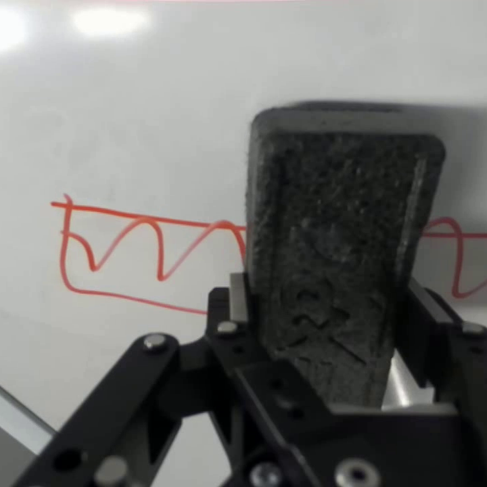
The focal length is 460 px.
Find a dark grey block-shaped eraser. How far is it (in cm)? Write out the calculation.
Position in the image: (344, 163)
Endpoints: (247, 248), (413, 259)
Apparent size = √((413 - 247)² + (259 - 248)²) = 166 px
True size ≈ 5.0 cm
Distance from the camera = focal length × true size / apparent size = 460 × 5.0 / 166 = 13.9 cm
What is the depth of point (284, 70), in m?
0.154
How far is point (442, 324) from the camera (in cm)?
12.6
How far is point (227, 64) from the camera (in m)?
0.157
